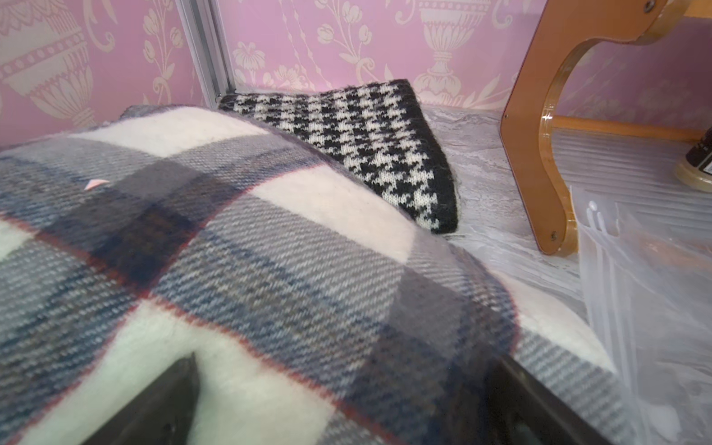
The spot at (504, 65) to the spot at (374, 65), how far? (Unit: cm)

Approximately 16.9 cm.

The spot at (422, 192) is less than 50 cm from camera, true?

Yep.

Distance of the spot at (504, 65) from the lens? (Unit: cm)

Approximately 38.8 cm.

